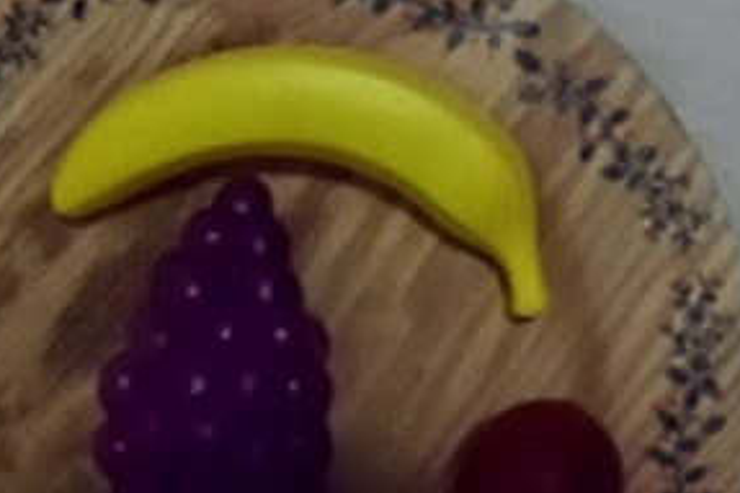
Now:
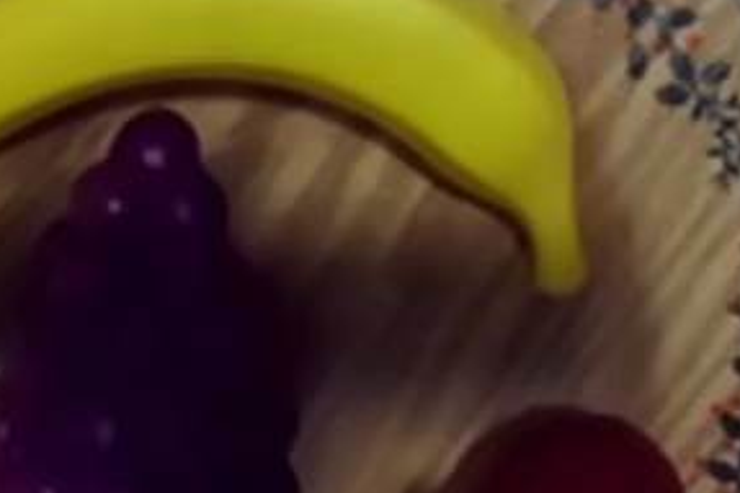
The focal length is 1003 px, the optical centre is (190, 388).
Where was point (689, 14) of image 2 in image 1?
[625, 112]
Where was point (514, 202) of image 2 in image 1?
[494, 247]
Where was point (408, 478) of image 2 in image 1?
[419, 459]
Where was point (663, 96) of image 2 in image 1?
[606, 173]
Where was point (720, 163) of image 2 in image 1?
[650, 221]
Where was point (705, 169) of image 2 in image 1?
[638, 225]
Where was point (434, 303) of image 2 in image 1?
[439, 326]
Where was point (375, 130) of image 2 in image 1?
[399, 199]
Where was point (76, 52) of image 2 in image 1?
[191, 130]
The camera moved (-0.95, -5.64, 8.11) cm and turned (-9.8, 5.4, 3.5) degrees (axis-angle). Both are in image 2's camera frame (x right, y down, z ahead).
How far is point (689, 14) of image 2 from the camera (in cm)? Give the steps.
Same point in image 1: (625, 112)
Lens distortion: too large to triangulate
Estimated depth ≈ 19.1 cm
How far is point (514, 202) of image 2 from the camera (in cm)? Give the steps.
Same point in image 1: (494, 247)
Lens distortion: too large to triangulate
Estimated depth ≈ 19.9 cm
